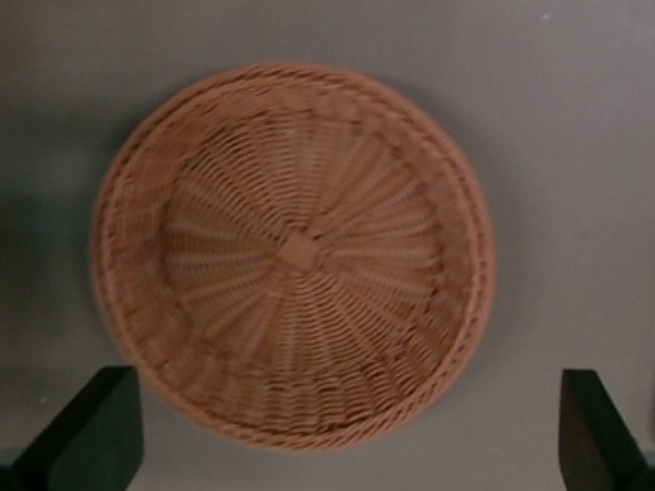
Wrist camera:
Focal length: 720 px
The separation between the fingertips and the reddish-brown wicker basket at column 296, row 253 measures 395 mm.
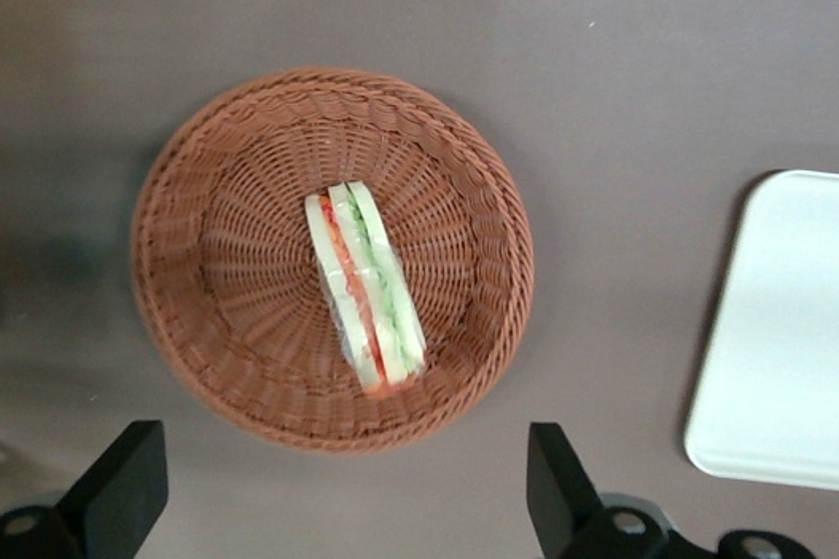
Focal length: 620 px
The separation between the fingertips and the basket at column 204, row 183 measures 346 mm.
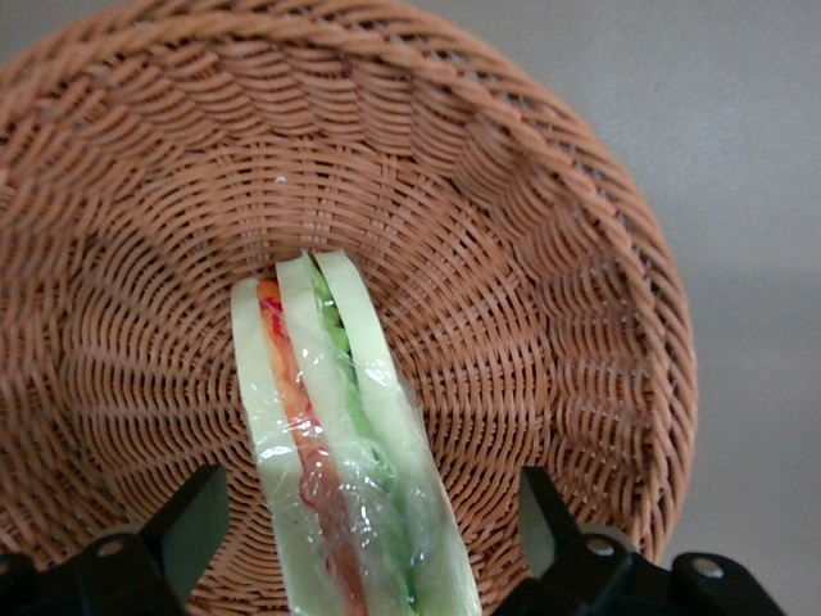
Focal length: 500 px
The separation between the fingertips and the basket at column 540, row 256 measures 97 mm.
